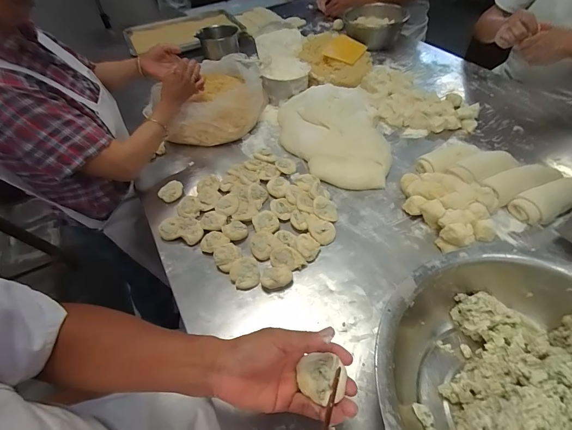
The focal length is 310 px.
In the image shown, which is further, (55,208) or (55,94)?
(55,208)

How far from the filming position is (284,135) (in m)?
0.86

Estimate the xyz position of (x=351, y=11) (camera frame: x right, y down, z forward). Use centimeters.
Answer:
(26.9, -83.8, 127.0)

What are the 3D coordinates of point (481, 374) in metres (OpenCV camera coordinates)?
(0.266, 0.217, 0.418)

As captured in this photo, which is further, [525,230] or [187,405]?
[525,230]

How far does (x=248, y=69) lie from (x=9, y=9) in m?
0.57

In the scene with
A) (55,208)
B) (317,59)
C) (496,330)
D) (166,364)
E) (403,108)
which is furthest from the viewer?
(317,59)

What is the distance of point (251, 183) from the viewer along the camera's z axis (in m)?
0.71

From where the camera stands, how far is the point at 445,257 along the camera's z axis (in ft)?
1.50

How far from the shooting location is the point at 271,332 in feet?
1.17

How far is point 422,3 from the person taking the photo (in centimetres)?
143.2

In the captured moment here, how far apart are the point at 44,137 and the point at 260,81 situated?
538 millimetres

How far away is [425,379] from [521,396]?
0.12 metres

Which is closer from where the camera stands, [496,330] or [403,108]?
[496,330]

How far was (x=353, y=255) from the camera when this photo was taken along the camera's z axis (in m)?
0.60

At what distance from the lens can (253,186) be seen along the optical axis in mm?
703

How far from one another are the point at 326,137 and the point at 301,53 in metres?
0.50

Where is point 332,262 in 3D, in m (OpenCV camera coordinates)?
(0.091, 0.092, 0.598)

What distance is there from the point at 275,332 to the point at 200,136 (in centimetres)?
64.1

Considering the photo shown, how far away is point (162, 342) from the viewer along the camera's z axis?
0.36 metres

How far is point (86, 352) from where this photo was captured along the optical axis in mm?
356

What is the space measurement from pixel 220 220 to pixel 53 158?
33.1 centimetres

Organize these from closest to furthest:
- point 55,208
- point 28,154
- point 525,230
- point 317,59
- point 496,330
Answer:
1. point 496,330
2. point 28,154
3. point 525,230
4. point 55,208
5. point 317,59
